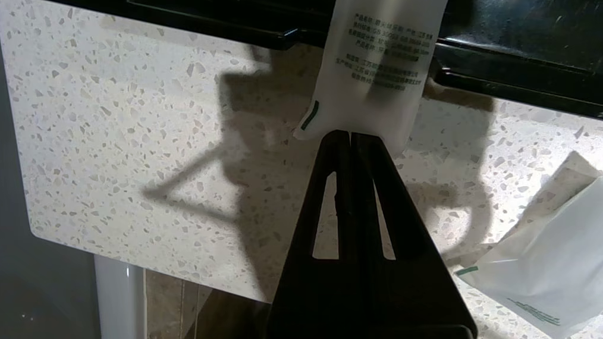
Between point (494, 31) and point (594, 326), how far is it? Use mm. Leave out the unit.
159

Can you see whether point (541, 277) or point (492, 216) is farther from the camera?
point (492, 216)

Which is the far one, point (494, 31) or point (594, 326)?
point (594, 326)

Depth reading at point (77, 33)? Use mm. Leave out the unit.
178

